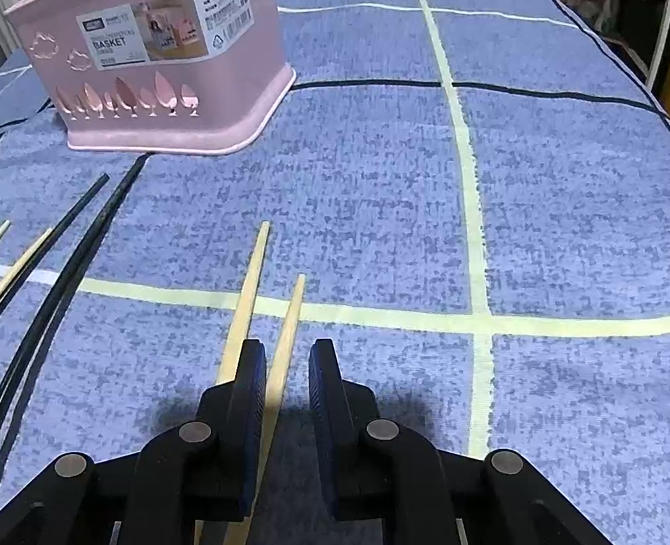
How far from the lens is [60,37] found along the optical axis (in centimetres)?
15.1

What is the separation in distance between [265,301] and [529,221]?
11.1cm

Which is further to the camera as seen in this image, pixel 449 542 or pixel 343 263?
pixel 343 263

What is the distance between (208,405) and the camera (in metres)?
0.087

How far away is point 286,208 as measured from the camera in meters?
0.169

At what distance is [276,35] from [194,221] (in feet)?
0.413

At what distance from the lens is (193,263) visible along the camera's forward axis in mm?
157

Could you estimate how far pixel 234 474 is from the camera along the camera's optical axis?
6.9 centimetres

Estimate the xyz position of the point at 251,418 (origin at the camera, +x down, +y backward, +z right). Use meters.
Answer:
(0.033, -0.085, -0.018)

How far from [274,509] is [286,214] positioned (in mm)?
113

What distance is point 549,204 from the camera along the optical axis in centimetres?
16.0

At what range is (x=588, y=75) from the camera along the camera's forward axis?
0.738 feet

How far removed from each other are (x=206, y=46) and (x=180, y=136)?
0.058m

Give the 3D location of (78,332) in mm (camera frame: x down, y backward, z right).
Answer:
(26, -141, -104)

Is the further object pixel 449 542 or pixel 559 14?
pixel 559 14

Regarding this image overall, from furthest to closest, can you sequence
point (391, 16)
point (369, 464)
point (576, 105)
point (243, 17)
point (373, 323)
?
1. point (391, 16)
2. point (576, 105)
3. point (243, 17)
4. point (373, 323)
5. point (369, 464)

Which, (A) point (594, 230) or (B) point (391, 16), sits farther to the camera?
(B) point (391, 16)

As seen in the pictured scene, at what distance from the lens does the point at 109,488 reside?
0.061 meters

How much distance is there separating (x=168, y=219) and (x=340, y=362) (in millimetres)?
103

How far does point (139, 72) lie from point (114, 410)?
0.158 m

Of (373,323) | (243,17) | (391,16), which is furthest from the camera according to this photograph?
(391,16)

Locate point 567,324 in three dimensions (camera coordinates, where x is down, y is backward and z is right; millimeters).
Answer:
(19, -129, 85)

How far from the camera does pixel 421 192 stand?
16.8 cm
